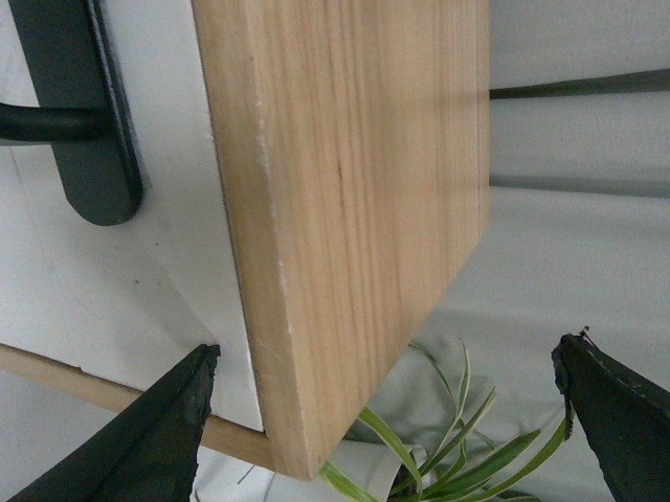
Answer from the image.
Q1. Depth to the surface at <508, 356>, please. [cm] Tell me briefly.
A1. Maybe 39 centimeters.

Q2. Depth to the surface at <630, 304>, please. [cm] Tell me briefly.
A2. Maybe 33 centimeters.

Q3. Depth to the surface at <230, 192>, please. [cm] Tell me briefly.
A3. Maybe 8 centimeters.

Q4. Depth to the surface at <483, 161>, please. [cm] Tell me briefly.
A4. Maybe 28 centimeters.

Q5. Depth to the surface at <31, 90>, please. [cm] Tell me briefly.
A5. Maybe 10 centimeters.

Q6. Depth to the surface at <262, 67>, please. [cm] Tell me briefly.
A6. Maybe 7 centimeters.

